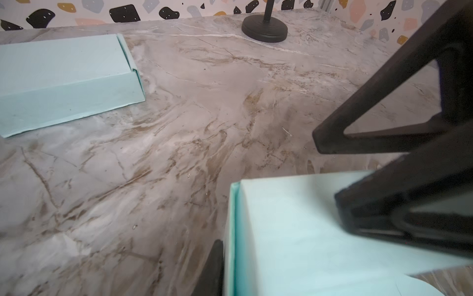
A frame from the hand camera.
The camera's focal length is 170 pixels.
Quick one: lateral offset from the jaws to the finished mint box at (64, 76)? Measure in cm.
Approximately 18.6 cm left.
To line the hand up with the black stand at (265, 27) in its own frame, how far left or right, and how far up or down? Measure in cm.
Go 8.0 cm right and 16.3 cm up.
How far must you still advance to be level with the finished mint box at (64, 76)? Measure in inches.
I'd say 5.7 in.
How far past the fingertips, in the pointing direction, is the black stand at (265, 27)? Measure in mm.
411 mm.
